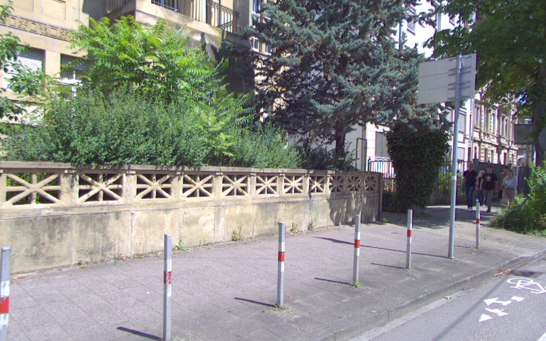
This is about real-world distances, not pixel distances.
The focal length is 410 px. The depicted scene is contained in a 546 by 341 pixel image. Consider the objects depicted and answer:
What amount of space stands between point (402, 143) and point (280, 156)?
6927mm

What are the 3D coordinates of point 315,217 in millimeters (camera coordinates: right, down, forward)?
(981, 1069, 9894)

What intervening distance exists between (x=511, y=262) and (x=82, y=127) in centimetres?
765

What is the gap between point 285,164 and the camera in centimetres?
951

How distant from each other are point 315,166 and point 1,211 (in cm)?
742

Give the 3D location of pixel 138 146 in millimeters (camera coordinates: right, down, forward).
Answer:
(-2144, -377, 6425)

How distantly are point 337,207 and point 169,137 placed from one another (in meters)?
5.41

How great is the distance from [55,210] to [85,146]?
0.96 meters

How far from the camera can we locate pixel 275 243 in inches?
306

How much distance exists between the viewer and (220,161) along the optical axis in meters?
8.42

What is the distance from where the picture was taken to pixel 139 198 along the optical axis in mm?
6267

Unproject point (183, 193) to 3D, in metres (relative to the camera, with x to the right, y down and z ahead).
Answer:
(-1.54, 0.38, 6.92)

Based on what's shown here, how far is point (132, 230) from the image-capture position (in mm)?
6166

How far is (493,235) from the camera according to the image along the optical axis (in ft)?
35.6

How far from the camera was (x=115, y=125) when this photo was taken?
19.8 feet

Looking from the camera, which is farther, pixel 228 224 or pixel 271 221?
pixel 271 221

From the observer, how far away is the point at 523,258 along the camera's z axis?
8287 millimetres

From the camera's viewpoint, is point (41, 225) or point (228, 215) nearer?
point (41, 225)

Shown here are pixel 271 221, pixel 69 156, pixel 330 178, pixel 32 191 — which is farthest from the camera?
pixel 330 178

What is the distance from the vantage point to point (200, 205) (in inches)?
284

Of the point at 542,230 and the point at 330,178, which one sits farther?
the point at 542,230

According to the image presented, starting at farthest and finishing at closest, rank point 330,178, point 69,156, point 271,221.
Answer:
1. point 330,178
2. point 271,221
3. point 69,156

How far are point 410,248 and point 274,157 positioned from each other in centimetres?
332
